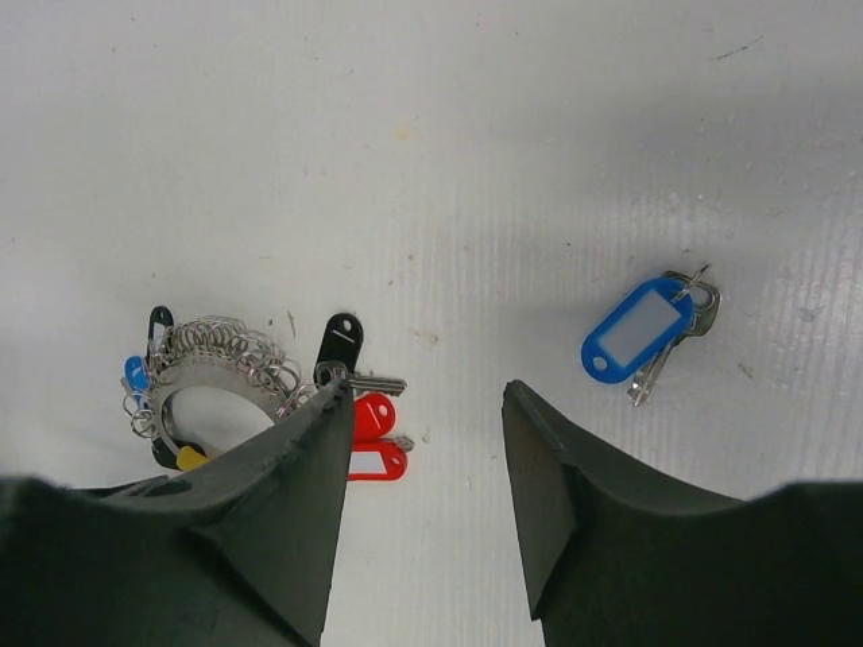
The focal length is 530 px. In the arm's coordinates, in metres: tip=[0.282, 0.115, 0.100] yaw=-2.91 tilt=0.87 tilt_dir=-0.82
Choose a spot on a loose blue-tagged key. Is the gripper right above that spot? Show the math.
Loose blue-tagged key: pixel (645, 328)
Spot straight below the gripper: (530, 343)
Offset right in the image ≈ 0.045 m
Offset up in the image ≈ 0.010 m
Image right, in the arm's axes = (cos(yaw), sin(yaw)) = (cos(-2.91), sin(-2.91)) = (-0.973, -0.230)
Image up, in the arm's axes = (-sin(yaw), cos(yaw)) = (0.230, -0.973)
Move = offset right · image right + offset up · image up = 0.045 · (-0.973, -0.230) + 0.010 · (0.230, -0.973) = (-0.041, -0.020) m
Goal = tip + move = (0.282, 0.115) + (-0.041, -0.020) = (0.241, 0.095) m
Length of the move = √((-0.041)² + (-0.020)²) = 0.046 m
Lined up (within 0.02 m)? 0.046 ≥ 0.02, so no
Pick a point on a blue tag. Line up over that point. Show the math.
Blue tag: pixel (135, 374)
Spot straight below the gripper: (530, 343)
Offset right in the image ≈ -0.288 m
Offset up in the image ≈ -0.050 m
Image right, in the arm's axes = (cos(yaw), sin(yaw)) = (cos(-2.91), sin(-2.91)) = (-0.973, -0.230)
Image up, in the arm's axes = (-sin(yaw), cos(yaw)) = (0.230, -0.973)
Move = offset right · image right + offset up · image up = -0.288 · (-0.973, -0.230) + (-0.050) · (0.230, -0.973) = (0.269, 0.115) m
Goal = tip + move = (0.282, 0.115) + (0.269, 0.115) = (0.551, 0.230) m
Length of the move = √(0.269² + 0.115²) = 0.293 m
Lined up already (within 0.02 m)? 0.293 ≥ 0.02, so no
